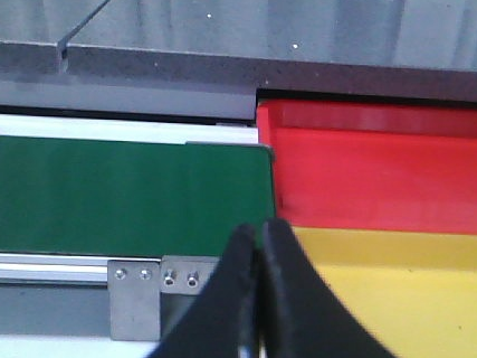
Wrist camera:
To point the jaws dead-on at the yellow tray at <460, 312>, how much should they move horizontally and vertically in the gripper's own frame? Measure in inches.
5.9 in to the right, 8.4 in down

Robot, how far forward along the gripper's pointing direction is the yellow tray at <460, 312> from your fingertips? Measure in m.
roughly 0.240 m

